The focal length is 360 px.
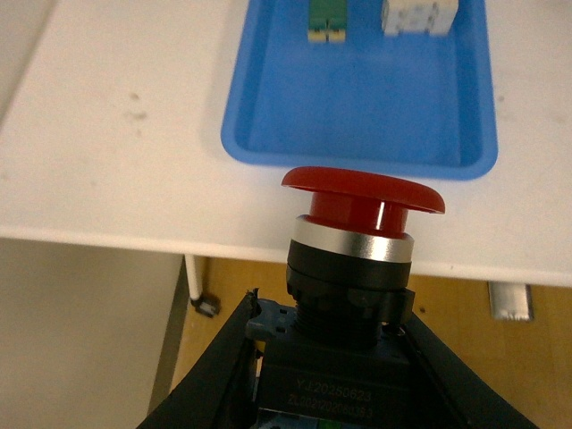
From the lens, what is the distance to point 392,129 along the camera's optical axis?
385 mm

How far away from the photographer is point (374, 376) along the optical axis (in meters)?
0.073

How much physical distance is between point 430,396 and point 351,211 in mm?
40

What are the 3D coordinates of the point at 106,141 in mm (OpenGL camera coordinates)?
(-211, 92, -419)

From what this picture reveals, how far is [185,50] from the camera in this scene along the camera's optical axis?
1.495 ft

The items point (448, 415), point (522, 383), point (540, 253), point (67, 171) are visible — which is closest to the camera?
point (448, 415)

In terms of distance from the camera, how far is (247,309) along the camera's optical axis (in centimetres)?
8.6

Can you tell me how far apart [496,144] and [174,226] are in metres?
0.328

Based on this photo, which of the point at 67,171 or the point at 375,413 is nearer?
the point at 375,413

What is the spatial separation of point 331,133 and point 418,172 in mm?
103

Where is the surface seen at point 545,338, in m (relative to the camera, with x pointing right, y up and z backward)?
(0.704, -0.321, -0.956)

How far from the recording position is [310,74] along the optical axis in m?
0.420

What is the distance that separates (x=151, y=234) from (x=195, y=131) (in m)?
0.128

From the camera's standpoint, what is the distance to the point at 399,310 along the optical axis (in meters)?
0.079

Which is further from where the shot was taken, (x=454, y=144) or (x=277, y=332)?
(x=454, y=144)

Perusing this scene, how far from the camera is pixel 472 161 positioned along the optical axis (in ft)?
1.123

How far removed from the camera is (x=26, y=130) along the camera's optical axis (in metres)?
0.435
